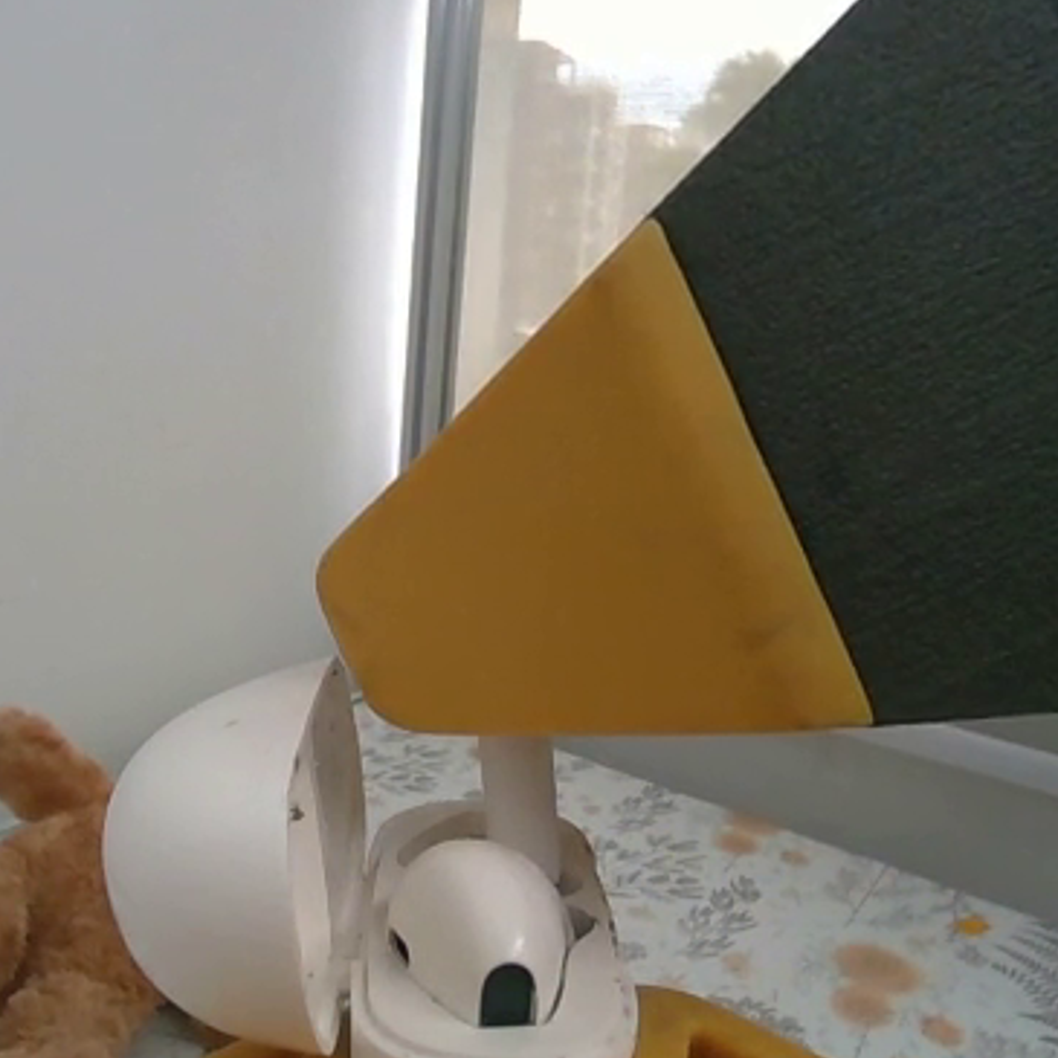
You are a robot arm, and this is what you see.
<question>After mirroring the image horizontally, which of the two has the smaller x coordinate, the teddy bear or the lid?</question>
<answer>the lid</answer>
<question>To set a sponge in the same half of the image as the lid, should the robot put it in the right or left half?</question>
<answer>left</answer>
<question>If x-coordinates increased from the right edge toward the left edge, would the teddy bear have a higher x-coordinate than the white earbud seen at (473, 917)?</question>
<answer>yes</answer>
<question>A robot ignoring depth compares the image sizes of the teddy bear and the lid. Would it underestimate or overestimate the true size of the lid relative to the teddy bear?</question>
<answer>overestimate</answer>
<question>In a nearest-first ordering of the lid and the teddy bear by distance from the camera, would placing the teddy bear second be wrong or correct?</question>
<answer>correct</answer>
